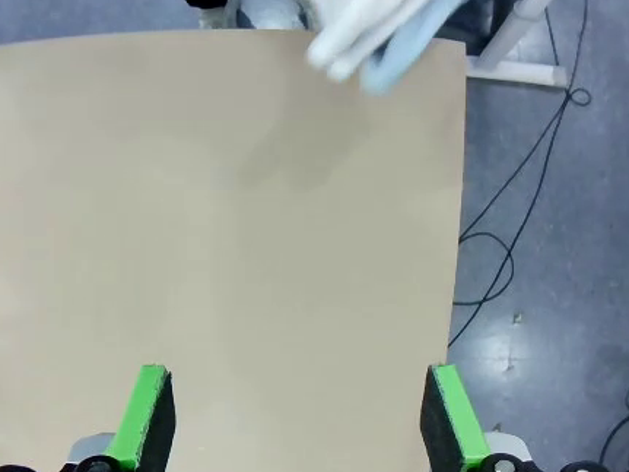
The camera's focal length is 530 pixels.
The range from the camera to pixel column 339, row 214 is 57.8cm.
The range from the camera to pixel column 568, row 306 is 142.2cm.
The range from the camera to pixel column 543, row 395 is 143.1cm.
